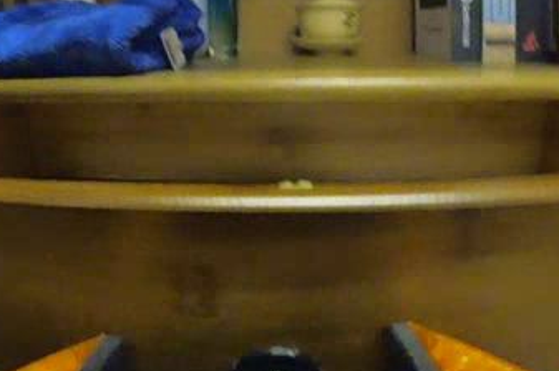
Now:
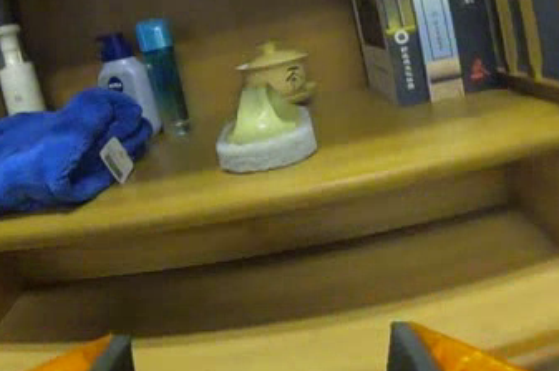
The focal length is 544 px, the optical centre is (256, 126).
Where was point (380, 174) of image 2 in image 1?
[443, 85]
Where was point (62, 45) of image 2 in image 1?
out of view
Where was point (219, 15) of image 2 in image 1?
out of view
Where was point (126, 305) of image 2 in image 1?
hidden
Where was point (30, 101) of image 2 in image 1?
out of view
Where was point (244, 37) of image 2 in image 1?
out of view
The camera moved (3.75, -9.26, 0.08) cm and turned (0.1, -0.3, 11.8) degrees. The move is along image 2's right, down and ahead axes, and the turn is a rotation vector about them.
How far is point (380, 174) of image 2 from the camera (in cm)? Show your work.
Same point in image 1: (443, 85)
Lens distortion: too large to triangulate
Depth by eye ≈ 34.8 cm
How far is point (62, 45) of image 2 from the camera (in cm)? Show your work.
Same point in image 1: out of view, so can't triangulate
Depth by eye ≈ 72.4 cm
